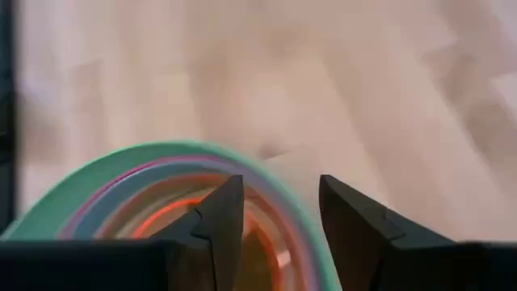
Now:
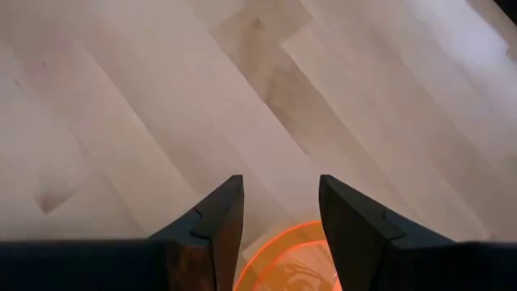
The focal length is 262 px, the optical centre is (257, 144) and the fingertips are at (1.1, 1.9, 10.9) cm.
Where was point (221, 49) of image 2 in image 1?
[433, 73]
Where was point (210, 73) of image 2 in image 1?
[414, 91]
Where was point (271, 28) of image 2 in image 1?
[483, 65]
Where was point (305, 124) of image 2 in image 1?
[499, 156]
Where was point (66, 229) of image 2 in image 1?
[273, 176]
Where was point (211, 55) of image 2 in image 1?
[418, 76]
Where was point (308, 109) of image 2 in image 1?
[505, 144]
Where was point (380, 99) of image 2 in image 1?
out of view
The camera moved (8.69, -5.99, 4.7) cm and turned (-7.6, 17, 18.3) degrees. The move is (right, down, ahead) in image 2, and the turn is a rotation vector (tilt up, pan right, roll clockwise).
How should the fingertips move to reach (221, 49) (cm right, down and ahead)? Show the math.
Match in image 1: (433, 73)
Lens distortion: small
Corrected for the turn = (433, 73) rotated by (7.6, -17, -18.3) degrees = (311, 9)
Disparity in x = 311 - 221 = 90 px
Pixels from centre = 311 - 257 = 54 px
Depth = (focal length × move right - pixels from centre × move ahead) / disparity = (262 × 8.69 - 54 × 4.7) / 90 = (2276.78 - 253.8) / 90 = 2022.98 / 90 = 22.5 cm
Right of the camera = (x - centre x) × depth / focal length = (221 - 257) × 22.5 / 262 = -3.1 cm
Down from the camera = (y - centre y) × depth / focal length = (49 - 144) × 22.5 / 262 = -8.2 cm
From the fingertips = (right, down, depth) - fingertips = (-3.1, -8.2, 22.5) - (1.1, 1.9, 10.9) = (-4.2, -10.1, 11.6) cm
Between the fingers? no
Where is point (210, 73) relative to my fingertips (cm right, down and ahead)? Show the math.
Match in image 1: (414, 91)
Lens distortion: small
Corrected for the turn = (414, 91) rotated by (7.6, -17, -18.3) degrees = (300, 30)
Disparity in x = 300 - 210 = 90 px
Pixels from centre = 300 - 257 = 43 px
Depth = (focal length × move right - pixels from centre × move ahead) / disparity = (262 × 8.69 - 43 × 4.7) / 90 = (2276.78 - 202.1) / 90 = 2074.68 / 90 = 23.1 cm
Right of the camera = (x - centre x) × depth / focal length = (210 - 257) × 23.1 / 262 = -4.1 cm
Down from the camera = (y - centre y) × depth / focal length = (73 - 144) × 23.1 / 262 = -6.3 cm
From the fingertips = (right, down, depth) - fingertips = (-4.1, -6.3, 23.1) - (1.1, 1.9, 10.9) = (-5.2, -8.2, 12.2) cm
Between the fingers? no
